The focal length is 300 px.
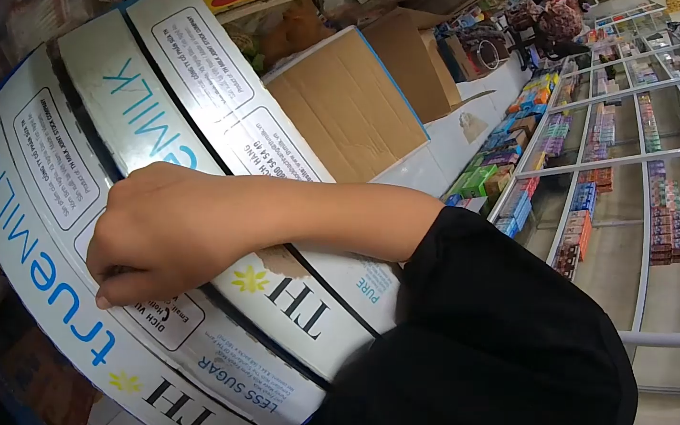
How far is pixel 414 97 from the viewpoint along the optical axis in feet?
2.258

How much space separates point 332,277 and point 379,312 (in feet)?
0.214

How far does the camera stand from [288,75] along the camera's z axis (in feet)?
1.776

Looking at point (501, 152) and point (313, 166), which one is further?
point (501, 152)

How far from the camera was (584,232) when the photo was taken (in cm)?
82.4

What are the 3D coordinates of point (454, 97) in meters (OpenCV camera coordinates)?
(0.422, -0.424, 0.973)

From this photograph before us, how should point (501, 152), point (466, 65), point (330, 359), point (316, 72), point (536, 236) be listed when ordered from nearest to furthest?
point (330, 359)
point (316, 72)
point (466, 65)
point (536, 236)
point (501, 152)

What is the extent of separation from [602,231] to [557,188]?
25.77 inches

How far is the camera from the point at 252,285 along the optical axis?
0.693ft

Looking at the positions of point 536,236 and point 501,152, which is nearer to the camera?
point 536,236

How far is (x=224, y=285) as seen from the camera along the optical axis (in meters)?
0.197

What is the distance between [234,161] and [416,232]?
0.513 feet

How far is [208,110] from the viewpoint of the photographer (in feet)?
0.642

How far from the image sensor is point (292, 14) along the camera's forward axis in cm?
64.0

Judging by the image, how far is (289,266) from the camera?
232 mm

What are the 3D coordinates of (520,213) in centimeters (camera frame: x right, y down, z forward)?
(85.4, 1.4, 121.4)

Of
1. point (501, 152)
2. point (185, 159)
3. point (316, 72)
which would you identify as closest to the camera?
point (185, 159)

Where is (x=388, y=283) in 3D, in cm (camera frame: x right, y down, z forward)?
(4.6, 6.9, 27.9)

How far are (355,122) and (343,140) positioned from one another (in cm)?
4.3

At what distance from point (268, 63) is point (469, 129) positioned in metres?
1.651

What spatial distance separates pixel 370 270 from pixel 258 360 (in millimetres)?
129

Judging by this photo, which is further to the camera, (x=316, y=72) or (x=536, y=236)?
(x=536, y=236)

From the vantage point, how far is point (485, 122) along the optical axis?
6.341 feet
